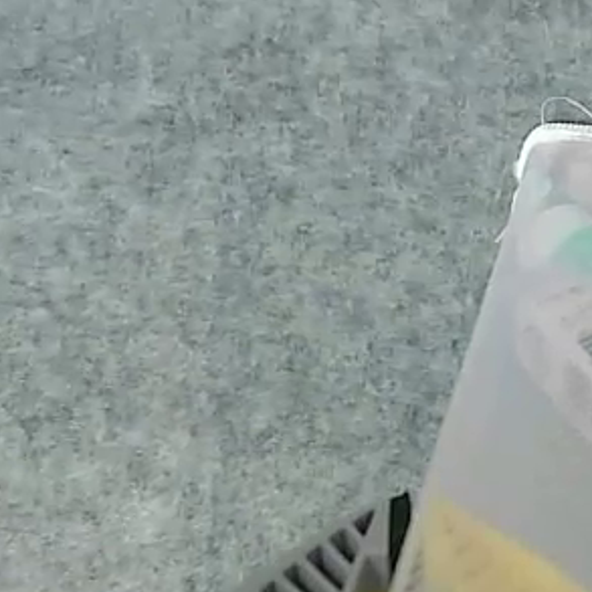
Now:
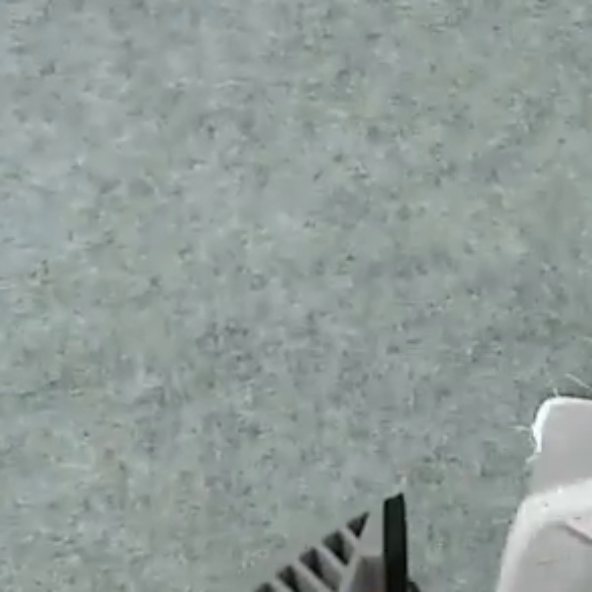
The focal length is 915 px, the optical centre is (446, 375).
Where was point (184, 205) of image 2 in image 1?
out of view
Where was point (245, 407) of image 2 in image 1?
[280, 158]
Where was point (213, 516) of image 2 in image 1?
[221, 294]
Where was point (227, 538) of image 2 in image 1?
[236, 326]
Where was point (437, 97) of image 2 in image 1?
out of view
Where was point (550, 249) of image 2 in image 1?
out of view
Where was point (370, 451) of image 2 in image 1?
[432, 253]
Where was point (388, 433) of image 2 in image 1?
[459, 234]
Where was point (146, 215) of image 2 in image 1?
out of view
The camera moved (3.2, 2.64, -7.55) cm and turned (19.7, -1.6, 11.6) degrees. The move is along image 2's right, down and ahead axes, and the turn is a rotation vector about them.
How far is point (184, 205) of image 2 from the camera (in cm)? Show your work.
Same point in image 1: out of view, so can't triangulate
Estimated depth ~ 35.0 cm
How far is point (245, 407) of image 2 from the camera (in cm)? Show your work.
Same point in image 1: (280, 158)
Lens distortion: small
Without the rotation = (280, 158) rotated by (-19.7, 1.6, -11.6) degrees = (301, 510)
Disparity in y = 510 - 407 = 103 px
Pixels from centre = 510 - 375 = 135 px
Depth = (focal length * move down - pixels from centre * move ahead) / disparity = (915 * 2.64 - 135 * (-7.55)) / 103 = (2415.6 - (-1019.25)) / 103 = 3434.85 / 103 = 33.3 cm
